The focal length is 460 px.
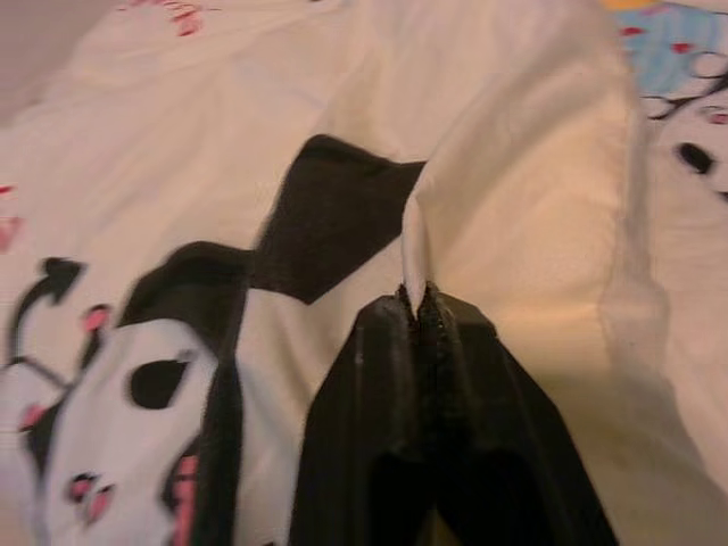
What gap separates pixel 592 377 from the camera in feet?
0.318

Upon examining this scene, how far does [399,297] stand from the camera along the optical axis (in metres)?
0.091

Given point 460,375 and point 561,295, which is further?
point 561,295

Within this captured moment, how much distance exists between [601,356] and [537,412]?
42 millimetres

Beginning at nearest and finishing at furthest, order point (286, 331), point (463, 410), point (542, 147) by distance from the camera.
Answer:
point (463, 410)
point (286, 331)
point (542, 147)

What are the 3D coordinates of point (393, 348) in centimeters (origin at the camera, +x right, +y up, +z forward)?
(0.5, -1.3, 7.2)

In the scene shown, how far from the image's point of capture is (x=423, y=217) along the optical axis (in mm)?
112

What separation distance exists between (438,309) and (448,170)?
0.155 feet

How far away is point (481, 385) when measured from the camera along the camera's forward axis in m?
0.066

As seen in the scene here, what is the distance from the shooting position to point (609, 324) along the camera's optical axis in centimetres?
10.4

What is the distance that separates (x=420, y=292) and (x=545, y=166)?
0.060m

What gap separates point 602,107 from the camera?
0.463 feet

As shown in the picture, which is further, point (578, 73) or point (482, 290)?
point (578, 73)

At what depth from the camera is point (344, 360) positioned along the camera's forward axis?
0.244ft

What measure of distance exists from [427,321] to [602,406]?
0.146 ft

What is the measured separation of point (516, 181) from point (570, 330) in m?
0.044

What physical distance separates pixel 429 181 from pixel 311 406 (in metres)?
0.066

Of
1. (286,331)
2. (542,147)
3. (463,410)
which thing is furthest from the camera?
(542,147)

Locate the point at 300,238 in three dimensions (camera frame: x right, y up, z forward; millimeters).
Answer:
(-17, 8, 124)

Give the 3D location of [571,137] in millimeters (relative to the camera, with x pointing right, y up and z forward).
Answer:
(60, 38, 132)

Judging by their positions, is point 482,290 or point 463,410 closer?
point 463,410

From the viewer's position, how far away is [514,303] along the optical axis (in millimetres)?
108

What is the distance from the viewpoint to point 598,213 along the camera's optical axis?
0.121 m
